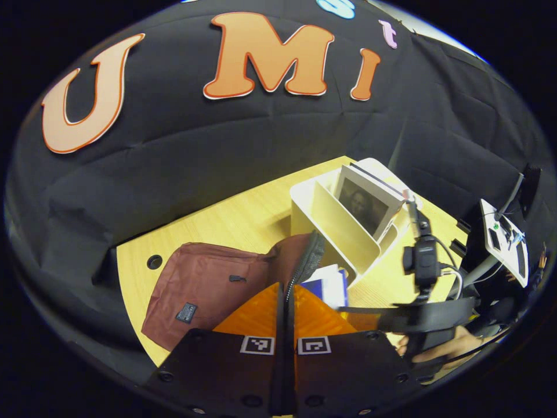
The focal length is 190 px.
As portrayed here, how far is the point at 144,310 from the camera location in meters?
0.308

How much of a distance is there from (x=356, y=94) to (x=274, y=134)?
15.52 inches

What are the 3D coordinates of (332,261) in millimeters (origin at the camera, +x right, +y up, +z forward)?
(109, -121, 351)

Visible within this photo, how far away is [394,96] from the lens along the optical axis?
619mm

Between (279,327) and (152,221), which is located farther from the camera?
(152,221)

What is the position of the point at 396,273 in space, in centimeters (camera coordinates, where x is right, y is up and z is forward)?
(31.8, -19.6, 39.8)

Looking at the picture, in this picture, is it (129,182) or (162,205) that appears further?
(162,205)

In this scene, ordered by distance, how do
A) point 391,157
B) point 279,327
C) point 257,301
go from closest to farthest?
point 279,327
point 257,301
point 391,157

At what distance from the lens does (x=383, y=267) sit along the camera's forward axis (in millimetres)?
417

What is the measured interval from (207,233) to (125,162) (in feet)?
1.066

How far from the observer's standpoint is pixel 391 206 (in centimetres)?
28.8

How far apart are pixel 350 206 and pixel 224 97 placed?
16.01 inches

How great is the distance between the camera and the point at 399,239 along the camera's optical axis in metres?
0.488

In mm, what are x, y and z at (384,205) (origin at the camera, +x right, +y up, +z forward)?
(197, 8, 304)

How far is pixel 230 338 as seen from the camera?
0.206 feet

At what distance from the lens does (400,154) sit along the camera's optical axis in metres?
0.940

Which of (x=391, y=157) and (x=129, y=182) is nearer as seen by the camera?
(x=129, y=182)

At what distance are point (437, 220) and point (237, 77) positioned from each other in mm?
794

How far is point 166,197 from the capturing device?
1.470 feet

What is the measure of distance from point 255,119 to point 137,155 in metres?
0.311

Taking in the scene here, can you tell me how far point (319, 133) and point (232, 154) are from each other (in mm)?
338

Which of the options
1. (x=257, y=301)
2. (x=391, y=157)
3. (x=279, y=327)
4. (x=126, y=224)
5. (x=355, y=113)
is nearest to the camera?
(x=279, y=327)

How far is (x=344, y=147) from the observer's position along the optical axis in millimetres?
785
